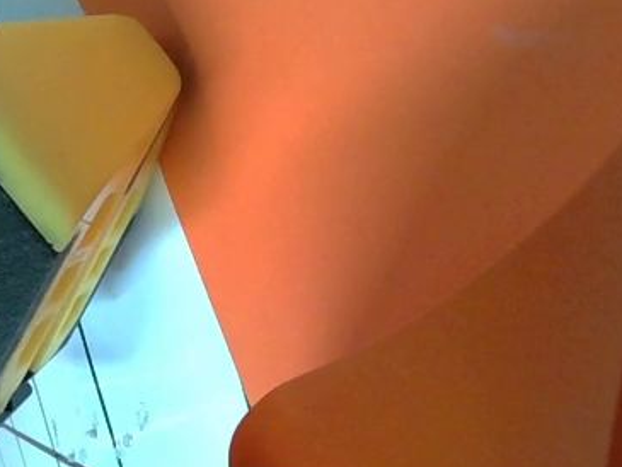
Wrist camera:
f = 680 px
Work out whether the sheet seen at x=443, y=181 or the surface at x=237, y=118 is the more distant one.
surface at x=237, y=118

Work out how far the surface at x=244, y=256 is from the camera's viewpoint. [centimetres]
11.4

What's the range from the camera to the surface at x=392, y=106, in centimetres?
8.0

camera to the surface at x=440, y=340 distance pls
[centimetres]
7.7

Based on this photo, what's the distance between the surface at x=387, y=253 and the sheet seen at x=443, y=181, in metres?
0.014

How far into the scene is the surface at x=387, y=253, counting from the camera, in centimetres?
8.5

